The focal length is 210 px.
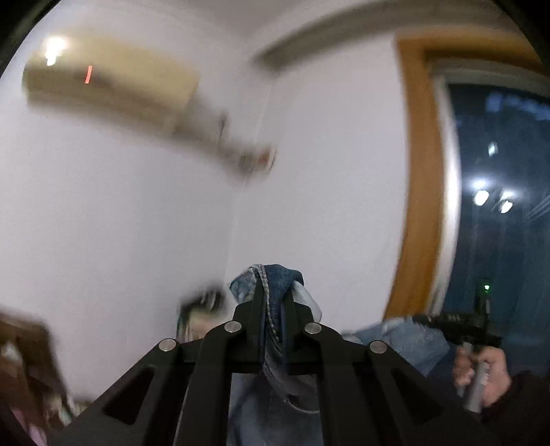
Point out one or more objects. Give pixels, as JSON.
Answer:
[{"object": "blurred beige air conditioner", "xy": [110, 82]}]

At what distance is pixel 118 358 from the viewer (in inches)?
24.50

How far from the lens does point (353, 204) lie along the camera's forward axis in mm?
578

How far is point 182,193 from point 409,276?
857 millimetres

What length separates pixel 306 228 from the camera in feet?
2.23

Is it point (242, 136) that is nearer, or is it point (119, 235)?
point (119, 235)

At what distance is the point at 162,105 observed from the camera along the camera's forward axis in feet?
1.98

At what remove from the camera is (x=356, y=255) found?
544 millimetres

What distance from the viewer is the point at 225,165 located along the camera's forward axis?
940 millimetres

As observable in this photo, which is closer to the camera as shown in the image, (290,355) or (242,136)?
(290,355)

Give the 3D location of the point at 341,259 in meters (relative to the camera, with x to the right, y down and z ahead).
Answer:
(0.190, 0.083, 0.573)

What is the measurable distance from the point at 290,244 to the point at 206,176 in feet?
1.61

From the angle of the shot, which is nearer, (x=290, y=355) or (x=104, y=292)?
(x=290, y=355)

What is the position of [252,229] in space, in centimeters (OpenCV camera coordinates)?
(-8.6, -0.3, 86.9)

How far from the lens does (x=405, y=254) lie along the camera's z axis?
0.44 m

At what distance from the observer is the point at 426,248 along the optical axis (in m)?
0.42

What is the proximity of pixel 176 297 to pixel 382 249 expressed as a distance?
833mm

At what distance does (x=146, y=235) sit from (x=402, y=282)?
879 millimetres
